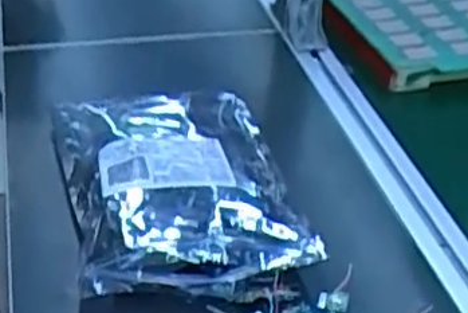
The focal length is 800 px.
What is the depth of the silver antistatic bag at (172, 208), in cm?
62.9
